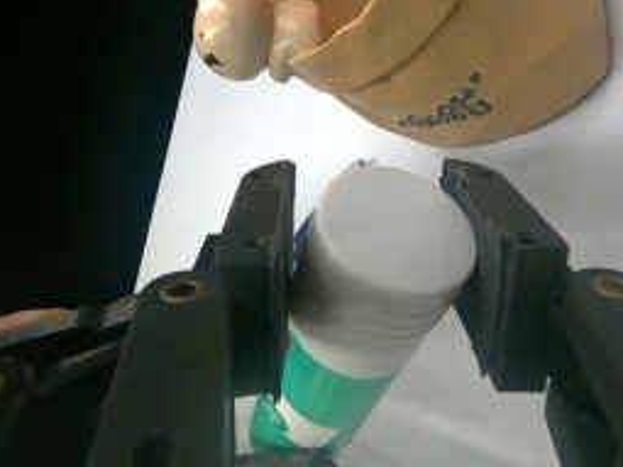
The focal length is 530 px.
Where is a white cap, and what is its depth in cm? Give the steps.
Location: (392, 240)
Opposite edges: (330, 366), (423, 180)
Size in the image = √((423 − 330)² + (366 − 180)²) = 208 px
Actual size ≈ 3.4 cm
Depth = focal length × actual size / size in the image = 530 × 3.4 / 208 = 8.7 cm
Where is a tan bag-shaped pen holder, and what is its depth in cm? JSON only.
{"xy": [487, 28], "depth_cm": 12.8}
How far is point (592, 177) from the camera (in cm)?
14.6
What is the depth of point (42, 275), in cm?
103.2
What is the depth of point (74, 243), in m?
1.059
